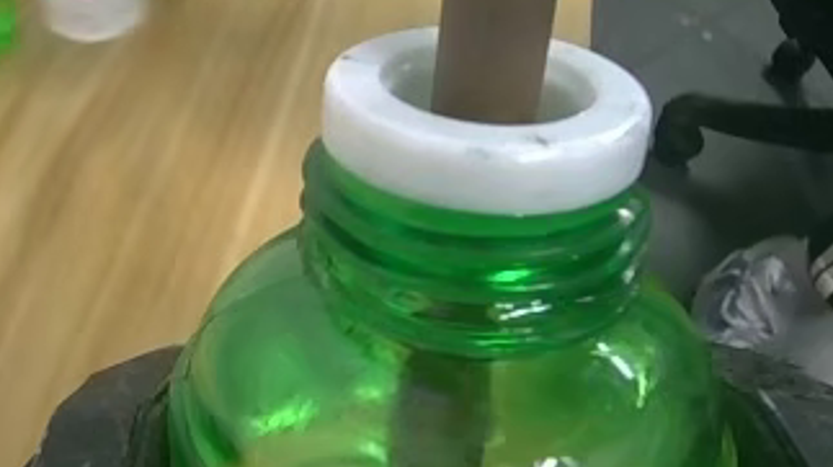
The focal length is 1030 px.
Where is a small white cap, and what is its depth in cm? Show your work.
Position in the image: (573, 161)
Opposite edges: (323, 107), (649, 141)
Size in pixels = √((649 - 323)² + (141 - 107)²) = 328 px
Real size ≈ 2.1 cm
Distance from the camera = focal length × real size / size in pixels = 1030 × 2.1 / 328 = 6.6 cm
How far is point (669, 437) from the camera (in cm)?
7.2
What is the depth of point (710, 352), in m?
0.08
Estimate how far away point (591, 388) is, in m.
0.07
